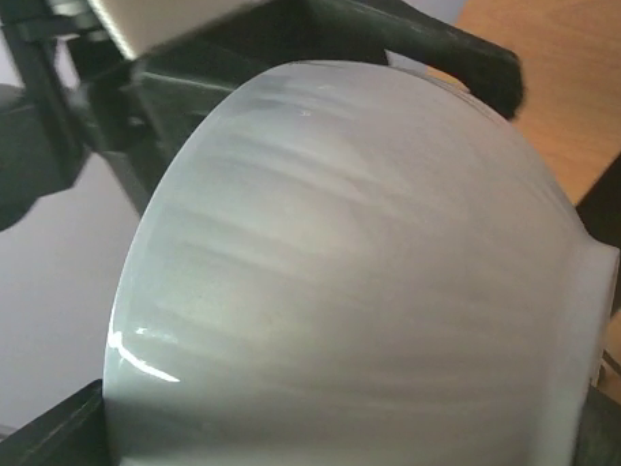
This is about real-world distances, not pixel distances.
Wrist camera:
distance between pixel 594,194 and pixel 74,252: 22.4 inches
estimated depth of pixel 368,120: 3.3 inches
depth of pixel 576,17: 13.7 inches
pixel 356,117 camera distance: 3.3 inches
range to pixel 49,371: 27.1 inches
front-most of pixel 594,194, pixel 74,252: pixel 594,194
